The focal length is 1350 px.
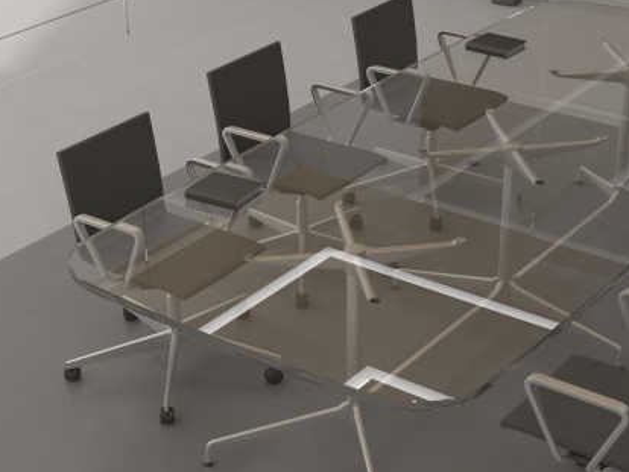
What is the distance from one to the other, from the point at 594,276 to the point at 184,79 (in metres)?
3.88

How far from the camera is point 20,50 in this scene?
7.15m

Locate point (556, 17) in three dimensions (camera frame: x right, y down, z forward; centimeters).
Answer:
(100, -91, 564)

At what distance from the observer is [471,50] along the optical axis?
5.27 m

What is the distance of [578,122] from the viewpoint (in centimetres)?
462

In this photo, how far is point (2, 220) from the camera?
565 cm

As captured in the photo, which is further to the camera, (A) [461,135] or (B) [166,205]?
(A) [461,135]

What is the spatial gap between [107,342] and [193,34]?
3409mm

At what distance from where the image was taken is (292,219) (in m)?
3.99

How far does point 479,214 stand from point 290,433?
3.03ft

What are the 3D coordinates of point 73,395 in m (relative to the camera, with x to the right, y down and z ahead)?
(-0.80, 0.53, 4.46)

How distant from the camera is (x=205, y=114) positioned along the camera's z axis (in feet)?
21.9

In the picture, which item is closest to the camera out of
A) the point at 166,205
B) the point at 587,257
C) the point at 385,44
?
the point at 587,257

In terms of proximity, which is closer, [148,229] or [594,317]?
[148,229]

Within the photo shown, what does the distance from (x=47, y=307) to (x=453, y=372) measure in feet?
7.20

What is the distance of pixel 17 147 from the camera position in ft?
20.8

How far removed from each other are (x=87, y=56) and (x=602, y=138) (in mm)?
3774

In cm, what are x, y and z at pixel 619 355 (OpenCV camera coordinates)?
(102, 40, 453)

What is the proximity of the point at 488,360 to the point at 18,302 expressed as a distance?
2316mm

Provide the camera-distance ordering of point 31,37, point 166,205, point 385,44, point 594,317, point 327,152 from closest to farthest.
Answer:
1. point 166,205
2. point 327,152
3. point 594,317
4. point 385,44
5. point 31,37

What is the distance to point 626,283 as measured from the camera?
5.09m

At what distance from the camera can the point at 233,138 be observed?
16.5ft

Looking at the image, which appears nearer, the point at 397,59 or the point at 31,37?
the point at 397,59
